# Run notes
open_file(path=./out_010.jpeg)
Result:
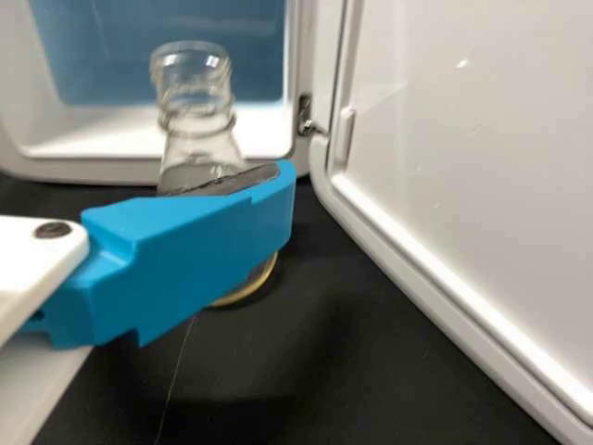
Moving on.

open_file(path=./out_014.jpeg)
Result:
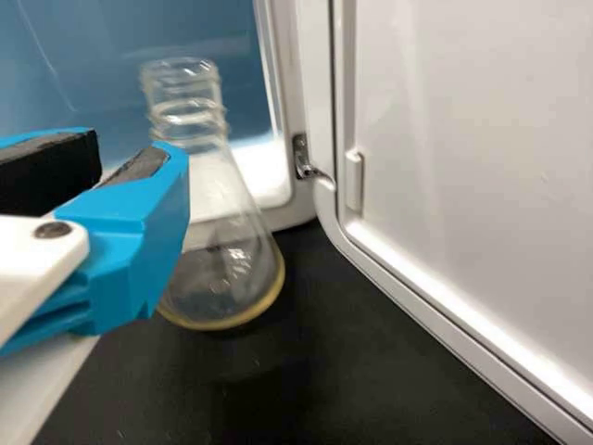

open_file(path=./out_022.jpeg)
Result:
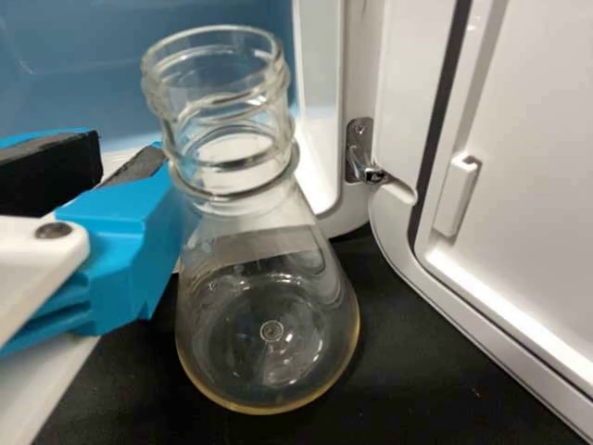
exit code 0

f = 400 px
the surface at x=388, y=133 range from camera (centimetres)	16
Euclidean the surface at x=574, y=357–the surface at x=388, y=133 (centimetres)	10
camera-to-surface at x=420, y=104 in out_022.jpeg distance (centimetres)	15
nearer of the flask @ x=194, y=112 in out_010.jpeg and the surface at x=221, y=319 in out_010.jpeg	flask @ x=194, y=112 in out_010.jpeg
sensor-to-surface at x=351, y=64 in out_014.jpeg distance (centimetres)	19
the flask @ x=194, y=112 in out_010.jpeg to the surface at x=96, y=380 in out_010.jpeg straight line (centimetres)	15
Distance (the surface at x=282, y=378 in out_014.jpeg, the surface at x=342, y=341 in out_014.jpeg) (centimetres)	4
